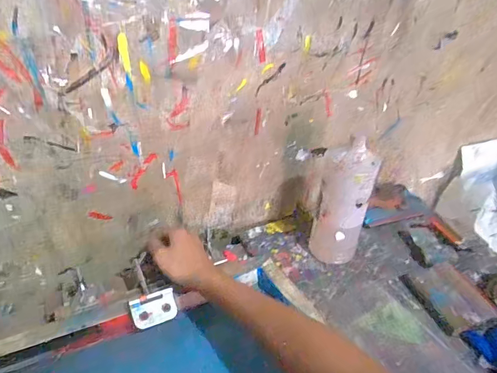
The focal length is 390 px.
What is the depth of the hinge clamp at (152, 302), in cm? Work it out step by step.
Edge pixels: (144, 252), (144, 330)
Real size ≈ 11.1 cm
Apparent size = 330 - 252 = 78 px
Distance = focal length * real size / apparent size = 390 * 11.1 / 78 = 55.5 cm
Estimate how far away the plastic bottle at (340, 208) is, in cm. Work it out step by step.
Edge pixels: (361, 136), (323, 262)
Real size ≈ 21.7 cm
Apparent size = sqrt((361 - 323)^2 + (262 - 136)^2) = 132 px
Distance = focal length * real size / apparent size = 390 * 21.7 / 132 = 64.1 cm
